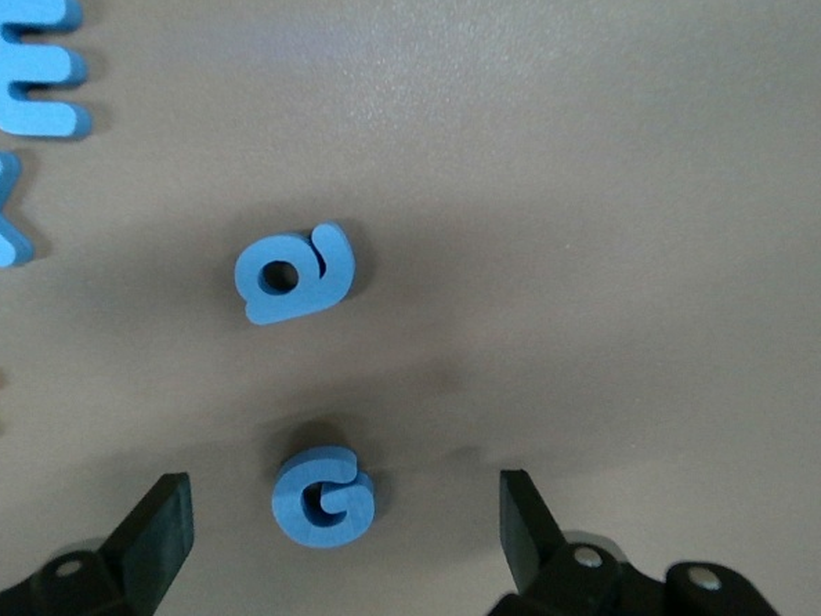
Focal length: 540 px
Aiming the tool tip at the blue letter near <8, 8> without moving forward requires 8 centimetres left and 13 centimetres up.
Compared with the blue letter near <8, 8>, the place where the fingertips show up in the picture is lower.
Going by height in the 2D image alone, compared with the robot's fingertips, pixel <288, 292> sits higher.
